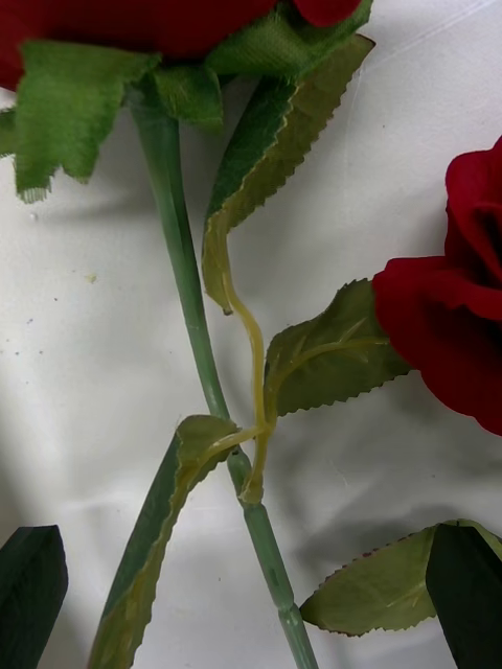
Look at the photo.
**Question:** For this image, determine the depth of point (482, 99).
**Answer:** 9.9 cm from the camera.

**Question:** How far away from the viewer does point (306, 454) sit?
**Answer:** Maybe 11.7 cm.

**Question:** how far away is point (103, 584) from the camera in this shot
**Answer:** Somewhere near 12.4 cm.

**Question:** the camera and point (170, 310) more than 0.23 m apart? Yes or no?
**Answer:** No

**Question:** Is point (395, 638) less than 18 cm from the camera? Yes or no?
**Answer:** Yes

